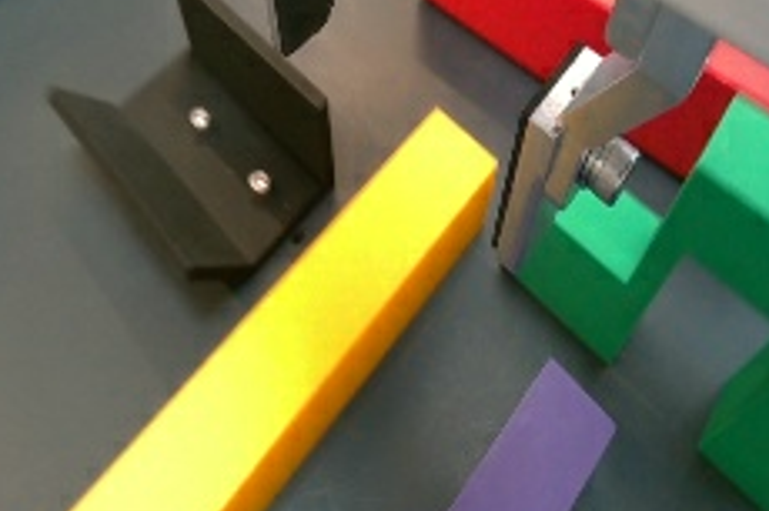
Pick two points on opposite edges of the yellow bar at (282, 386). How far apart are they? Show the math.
True size ~ 4.9 cm
Endpoints: (227, 342), (330, 423)
Apparent size = sqrt((330 - 227)**2 + (423 - 342)**2) = 131 px
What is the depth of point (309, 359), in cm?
19.9
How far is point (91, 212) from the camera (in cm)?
27.6
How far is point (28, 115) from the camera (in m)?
0.307
